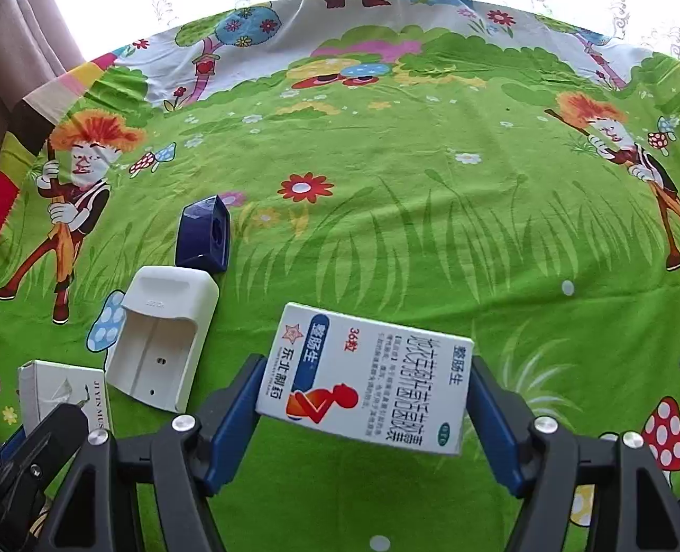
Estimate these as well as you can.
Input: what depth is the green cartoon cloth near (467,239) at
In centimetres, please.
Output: 19.0 cm.
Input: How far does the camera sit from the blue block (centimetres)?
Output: 18.7 cm.
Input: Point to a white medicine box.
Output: (366,387)
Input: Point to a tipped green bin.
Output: I can't answer that: there isn't a tipped green bin in the photo.
